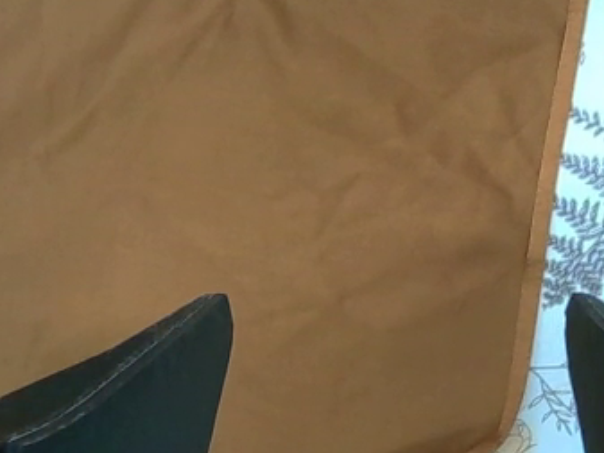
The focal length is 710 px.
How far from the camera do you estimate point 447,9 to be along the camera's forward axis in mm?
301

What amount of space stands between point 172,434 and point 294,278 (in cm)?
21.2

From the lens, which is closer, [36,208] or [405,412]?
[405,412]

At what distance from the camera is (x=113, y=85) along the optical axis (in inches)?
13.44

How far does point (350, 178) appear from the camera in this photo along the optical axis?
0.318 metres

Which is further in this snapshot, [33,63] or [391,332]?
[33,63]

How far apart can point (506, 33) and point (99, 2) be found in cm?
18.7

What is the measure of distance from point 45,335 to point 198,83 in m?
0.145

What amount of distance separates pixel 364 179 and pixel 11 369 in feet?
0.656

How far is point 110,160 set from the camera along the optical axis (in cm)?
34.5

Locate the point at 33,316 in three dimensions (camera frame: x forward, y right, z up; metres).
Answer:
(0.363, -0.129, -0.044)

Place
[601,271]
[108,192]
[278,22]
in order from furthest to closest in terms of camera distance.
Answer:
[108,192]
[278,22]
[601,271]

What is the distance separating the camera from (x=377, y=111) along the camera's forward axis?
12.30 inches

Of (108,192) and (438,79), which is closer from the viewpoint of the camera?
(438,79)

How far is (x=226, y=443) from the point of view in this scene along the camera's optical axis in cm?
34.4

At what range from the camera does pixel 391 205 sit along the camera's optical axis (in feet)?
1.032

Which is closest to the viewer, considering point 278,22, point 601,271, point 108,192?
point 601,271

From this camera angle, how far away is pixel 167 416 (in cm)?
11.5

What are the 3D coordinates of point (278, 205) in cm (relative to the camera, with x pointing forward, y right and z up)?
(32.7, -1.0, 1.0)

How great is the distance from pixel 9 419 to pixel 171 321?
1.74 inches

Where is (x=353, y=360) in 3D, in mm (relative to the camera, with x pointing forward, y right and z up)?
(325, 25, -62)

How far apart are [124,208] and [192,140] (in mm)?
47

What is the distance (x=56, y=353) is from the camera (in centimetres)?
36.2
